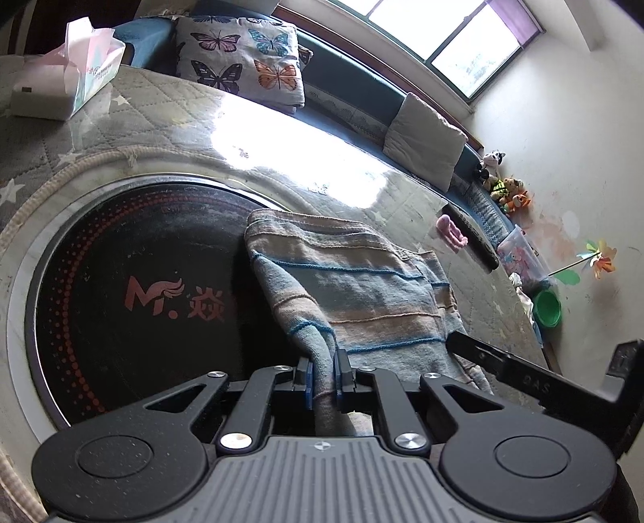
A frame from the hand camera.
the round black hotplate seen at (133, 290) camera range: 149 mm
measured depth of the butterfly cushion: 981 mm
